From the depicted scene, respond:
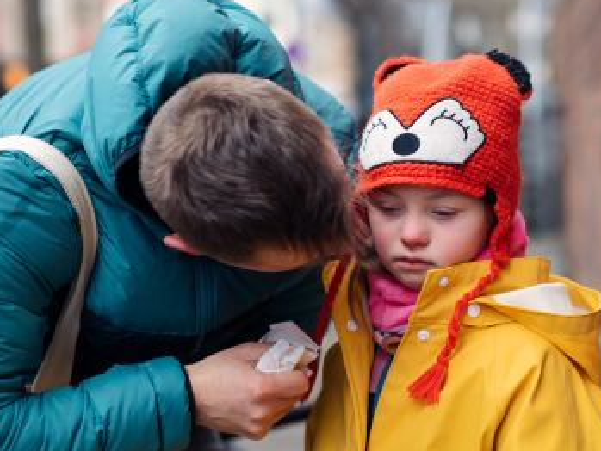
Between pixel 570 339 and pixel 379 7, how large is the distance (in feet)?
83.8

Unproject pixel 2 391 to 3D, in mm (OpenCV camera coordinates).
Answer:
(-483, 270, 1499)

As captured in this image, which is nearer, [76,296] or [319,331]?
[76,296]

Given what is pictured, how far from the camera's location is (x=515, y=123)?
174 cm

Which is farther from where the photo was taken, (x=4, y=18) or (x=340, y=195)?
(x=4, y=18)

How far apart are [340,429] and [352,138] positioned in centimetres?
60

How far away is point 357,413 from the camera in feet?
5.68

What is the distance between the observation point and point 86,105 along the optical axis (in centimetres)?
152

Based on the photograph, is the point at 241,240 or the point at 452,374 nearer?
the point at 241,240

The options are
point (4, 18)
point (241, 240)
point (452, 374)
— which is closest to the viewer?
point (241, 240)

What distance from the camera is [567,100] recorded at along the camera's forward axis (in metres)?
9.51

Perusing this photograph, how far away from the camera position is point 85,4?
3637cm

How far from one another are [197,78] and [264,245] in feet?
0.98

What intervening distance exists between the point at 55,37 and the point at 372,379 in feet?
115

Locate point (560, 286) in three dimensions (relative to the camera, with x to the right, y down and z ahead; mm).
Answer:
(471, 111, 1663)

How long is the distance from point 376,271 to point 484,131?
36cm

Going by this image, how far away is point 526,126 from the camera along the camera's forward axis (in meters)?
11.0

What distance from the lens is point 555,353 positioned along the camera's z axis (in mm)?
1572

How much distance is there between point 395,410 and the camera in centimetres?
169

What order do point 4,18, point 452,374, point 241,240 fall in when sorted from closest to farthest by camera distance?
point 241,240, point 452,374, point 4,18

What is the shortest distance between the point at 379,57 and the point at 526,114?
11.3 feet

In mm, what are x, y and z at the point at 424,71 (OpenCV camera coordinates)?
(236, -294, 1749)

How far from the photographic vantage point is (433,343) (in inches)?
65.3
